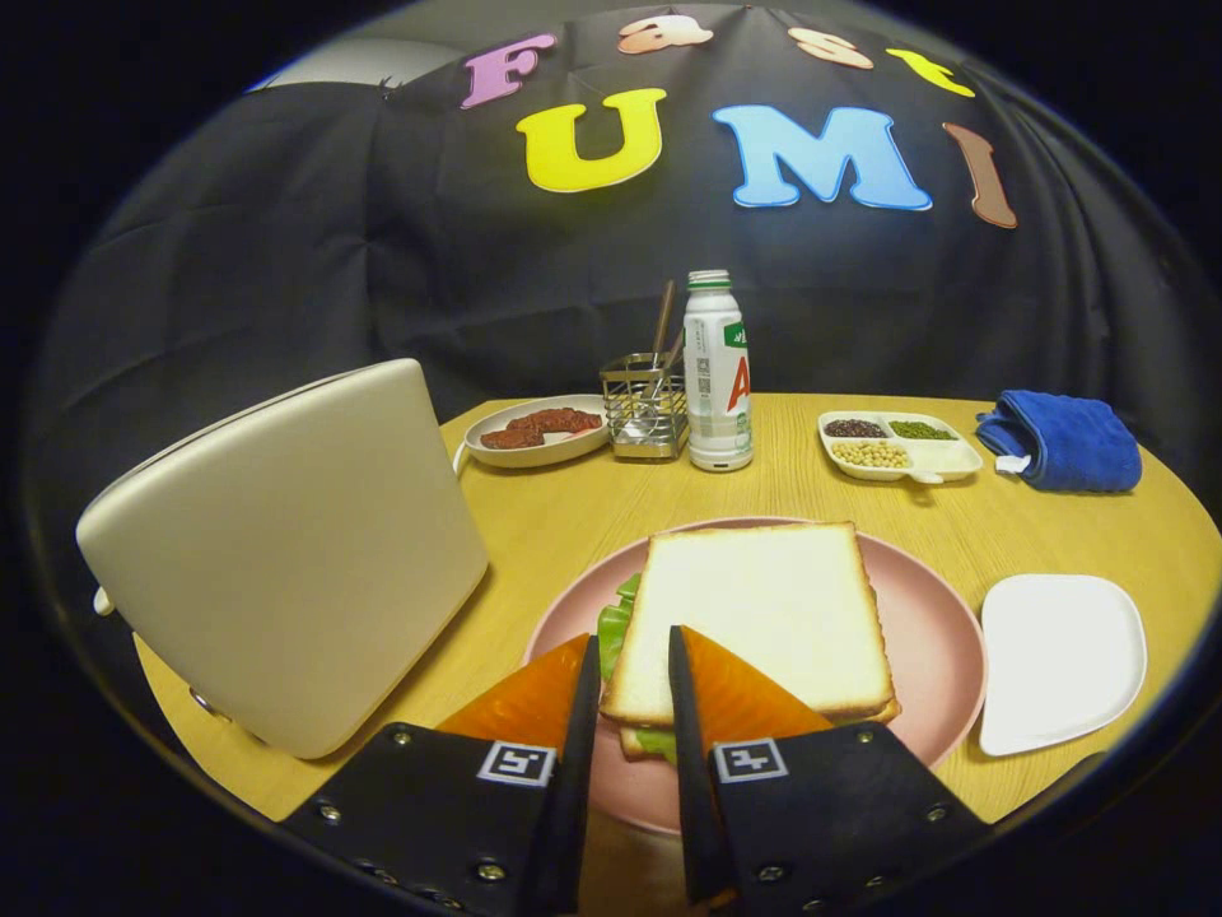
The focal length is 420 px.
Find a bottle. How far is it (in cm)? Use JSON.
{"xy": [716, 335], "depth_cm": 33.5}
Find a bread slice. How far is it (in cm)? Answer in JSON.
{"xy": [766, 587], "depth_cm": 17.6}
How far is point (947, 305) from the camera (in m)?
0.536
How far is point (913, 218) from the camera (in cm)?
47.9
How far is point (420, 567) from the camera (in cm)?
21.0
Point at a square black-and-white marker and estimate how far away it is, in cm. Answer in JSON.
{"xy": [518, 766], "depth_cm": 6.0}
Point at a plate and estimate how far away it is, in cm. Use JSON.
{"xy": [931, 628], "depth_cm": 16.0}
